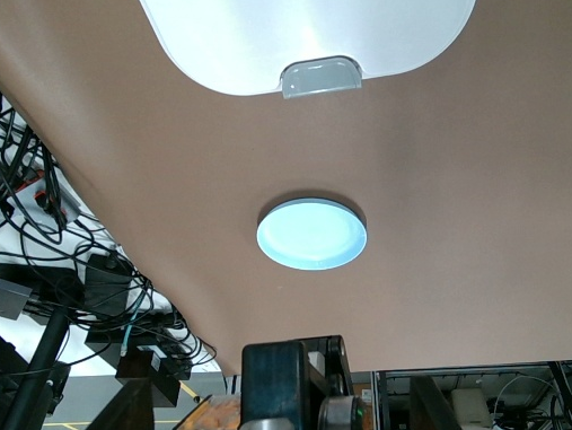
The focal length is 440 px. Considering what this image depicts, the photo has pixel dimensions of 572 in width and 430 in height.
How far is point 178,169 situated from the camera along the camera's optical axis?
65.7 cm

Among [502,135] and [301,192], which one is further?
[301,192]

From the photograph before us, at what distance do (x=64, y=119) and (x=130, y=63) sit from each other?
0.138 m

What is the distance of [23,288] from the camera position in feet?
3.024

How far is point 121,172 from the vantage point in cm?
66.8

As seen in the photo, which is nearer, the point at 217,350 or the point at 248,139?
the point at 248,139

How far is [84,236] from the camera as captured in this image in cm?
81.7

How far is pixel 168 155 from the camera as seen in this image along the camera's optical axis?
25.07 inches

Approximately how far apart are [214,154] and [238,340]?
617 mm

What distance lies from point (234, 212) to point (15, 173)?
0.319 metres

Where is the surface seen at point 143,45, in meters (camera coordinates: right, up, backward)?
(-0.162, 0.194, -0.512)

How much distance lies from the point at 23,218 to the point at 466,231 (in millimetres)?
769

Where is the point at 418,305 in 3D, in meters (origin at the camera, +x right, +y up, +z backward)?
(0.286, -0.196, -0.926)

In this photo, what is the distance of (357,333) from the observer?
3.413ft

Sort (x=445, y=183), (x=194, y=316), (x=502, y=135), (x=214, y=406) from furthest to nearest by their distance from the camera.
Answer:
1. (x=194, y=316)
2. (x=445, y=183)
3. (x=502, y=135)
4. (x=214, y=406)

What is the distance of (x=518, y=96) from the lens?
0.526 meters

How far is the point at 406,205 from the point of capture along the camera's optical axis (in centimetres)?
68.9

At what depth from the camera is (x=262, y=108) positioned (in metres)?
0.567

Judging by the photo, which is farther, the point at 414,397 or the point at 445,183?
the point at 445,183

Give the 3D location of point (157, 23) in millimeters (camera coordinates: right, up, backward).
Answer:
(-95, 141, -330)

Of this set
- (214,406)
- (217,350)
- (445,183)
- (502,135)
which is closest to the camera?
(214,406)

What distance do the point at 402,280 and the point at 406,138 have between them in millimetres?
362

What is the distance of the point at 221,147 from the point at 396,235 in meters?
0.334
